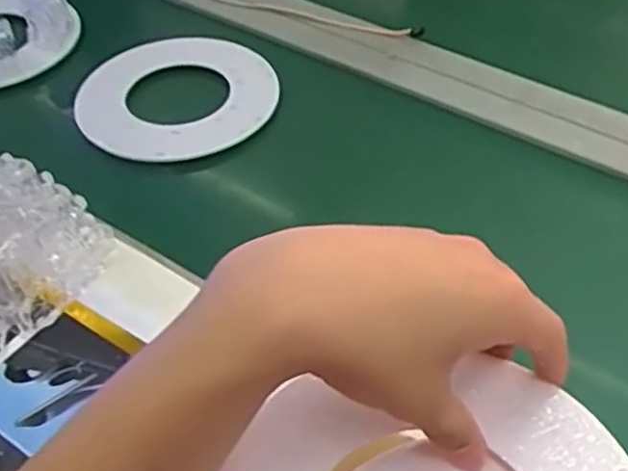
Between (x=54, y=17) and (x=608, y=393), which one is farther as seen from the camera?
(x=54, y=17)

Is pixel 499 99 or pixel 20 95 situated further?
pixel 20 95

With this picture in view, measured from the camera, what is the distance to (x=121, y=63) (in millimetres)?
774

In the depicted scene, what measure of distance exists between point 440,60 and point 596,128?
17.9 centimetres

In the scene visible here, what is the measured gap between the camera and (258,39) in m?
0.80

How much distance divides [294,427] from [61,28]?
588 millimetres

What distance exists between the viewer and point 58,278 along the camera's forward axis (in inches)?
20.98

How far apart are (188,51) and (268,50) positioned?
8.4 centimetres

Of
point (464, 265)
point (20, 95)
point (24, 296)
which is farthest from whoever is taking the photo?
point (20, 95)

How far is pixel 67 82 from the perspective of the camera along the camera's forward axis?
2.572 feet

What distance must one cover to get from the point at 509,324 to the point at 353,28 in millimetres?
589

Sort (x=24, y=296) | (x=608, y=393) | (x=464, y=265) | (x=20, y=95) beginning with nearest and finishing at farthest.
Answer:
(x=464, y=265) → (x=24, y=296) → (x=608, y=393) → (x=20, y=95)

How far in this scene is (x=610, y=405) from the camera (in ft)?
2.20

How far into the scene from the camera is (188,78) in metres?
0.76

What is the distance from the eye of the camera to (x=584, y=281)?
0.67m

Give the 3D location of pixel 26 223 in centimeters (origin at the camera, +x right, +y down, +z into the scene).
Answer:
(-19.2, -0.8, 49.9)

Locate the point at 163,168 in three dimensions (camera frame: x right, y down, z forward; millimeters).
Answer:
(-135, -61, 665)

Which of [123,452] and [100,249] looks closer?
[123,452]

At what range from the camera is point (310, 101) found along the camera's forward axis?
725 millimetres

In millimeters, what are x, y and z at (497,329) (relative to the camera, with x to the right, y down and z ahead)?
(75, 38, 294)

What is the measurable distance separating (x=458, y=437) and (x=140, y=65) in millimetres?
571

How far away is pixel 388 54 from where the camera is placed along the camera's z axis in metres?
0.80

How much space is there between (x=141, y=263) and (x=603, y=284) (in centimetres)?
40.9
